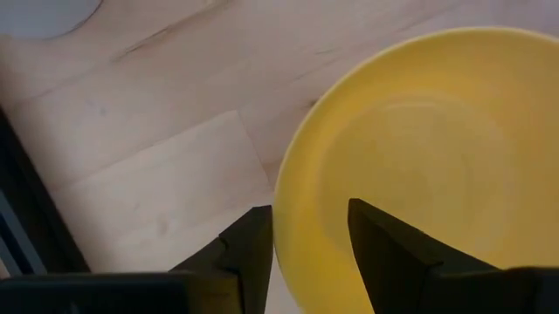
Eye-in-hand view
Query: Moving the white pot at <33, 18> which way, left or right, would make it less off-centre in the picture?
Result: right
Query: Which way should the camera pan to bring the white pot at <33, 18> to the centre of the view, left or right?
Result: left
